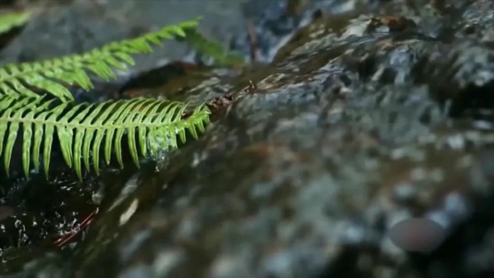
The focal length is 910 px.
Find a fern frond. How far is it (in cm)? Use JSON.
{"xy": [212, 48], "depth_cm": 90.5}
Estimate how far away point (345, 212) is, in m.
0.538
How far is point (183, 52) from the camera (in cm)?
93.7
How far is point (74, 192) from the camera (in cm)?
70.3
